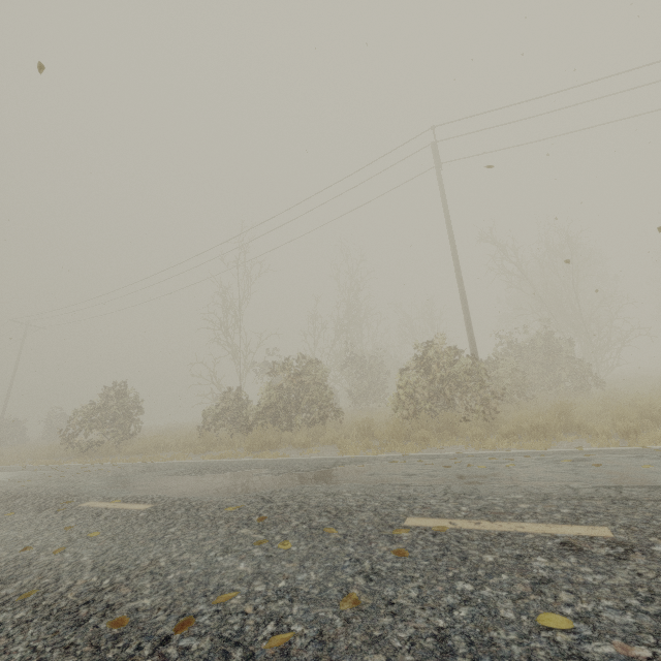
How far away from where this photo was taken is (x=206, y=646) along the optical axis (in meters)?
1.76

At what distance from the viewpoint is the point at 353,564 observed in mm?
2369

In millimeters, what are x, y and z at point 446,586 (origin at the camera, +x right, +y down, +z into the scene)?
(702, 1544, 1996)

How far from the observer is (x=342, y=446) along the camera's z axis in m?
9.12

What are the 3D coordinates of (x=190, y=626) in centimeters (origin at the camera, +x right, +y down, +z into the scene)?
(-82, 172, 192)

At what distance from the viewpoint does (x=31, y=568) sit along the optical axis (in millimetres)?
2965

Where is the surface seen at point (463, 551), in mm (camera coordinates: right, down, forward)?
(951, 1581, 2369)

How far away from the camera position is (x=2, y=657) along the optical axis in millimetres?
1879

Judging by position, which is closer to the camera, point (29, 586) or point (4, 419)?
point (29, 586)

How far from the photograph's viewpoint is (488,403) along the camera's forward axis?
31.3ft

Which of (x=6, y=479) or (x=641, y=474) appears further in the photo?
(x=6, y=479)

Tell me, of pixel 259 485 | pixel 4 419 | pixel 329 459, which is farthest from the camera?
pixel 4 419

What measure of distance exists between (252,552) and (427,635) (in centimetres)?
163

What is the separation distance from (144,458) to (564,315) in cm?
2268

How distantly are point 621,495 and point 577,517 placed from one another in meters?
0.78

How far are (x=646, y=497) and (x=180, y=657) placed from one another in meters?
3.78

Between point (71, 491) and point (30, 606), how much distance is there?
4.75m

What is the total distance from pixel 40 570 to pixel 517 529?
4060mm

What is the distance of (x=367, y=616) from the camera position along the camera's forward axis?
1.82 m

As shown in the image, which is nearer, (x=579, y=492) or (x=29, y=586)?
(x=29, y=586)

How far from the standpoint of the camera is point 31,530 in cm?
405

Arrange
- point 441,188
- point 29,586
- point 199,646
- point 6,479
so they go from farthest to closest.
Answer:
point 441,188, point 6,479, point 29,586, point 199,646

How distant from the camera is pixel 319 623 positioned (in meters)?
1.81
